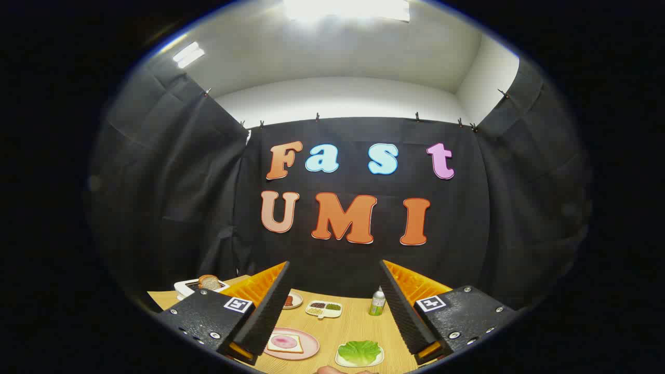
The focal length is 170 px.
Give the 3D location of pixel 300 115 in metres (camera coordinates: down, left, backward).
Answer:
(-1.027, 0.421, -1.735)

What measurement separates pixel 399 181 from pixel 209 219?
4.622ft

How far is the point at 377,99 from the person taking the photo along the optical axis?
1.74 meters

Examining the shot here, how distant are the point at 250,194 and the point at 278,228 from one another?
0.43 meters

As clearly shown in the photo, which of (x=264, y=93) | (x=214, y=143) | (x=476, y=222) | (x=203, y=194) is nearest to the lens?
(x=476, y=222)

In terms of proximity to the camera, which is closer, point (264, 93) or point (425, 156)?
point (425, 156)

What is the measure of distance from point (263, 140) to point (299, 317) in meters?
1.61

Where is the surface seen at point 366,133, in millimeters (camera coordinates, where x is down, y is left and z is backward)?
(-524, -222, -1214)

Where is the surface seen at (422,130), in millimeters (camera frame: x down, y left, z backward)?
(-574, -673, -1148)

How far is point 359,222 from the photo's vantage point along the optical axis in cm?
97.3

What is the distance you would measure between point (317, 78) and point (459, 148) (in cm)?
226.8

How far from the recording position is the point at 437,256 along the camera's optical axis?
816mm

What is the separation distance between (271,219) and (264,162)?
1.879ft

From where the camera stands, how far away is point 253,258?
1142mm

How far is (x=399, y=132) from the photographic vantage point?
1172 mm

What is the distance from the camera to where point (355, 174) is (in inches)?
43.08

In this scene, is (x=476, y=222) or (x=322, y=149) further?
(x=322, y=149)

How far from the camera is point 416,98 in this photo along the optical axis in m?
1.73

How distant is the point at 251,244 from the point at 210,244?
0.34 meters

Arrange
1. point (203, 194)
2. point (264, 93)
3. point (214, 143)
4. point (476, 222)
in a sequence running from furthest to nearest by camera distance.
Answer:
point (264, 93)
point (214, 143)
point (203, 194)
point (476, 222)

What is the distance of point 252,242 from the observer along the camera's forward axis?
3.775 feet

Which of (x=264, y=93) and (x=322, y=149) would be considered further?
(x=264, y=93)

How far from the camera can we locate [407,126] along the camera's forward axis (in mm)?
1186
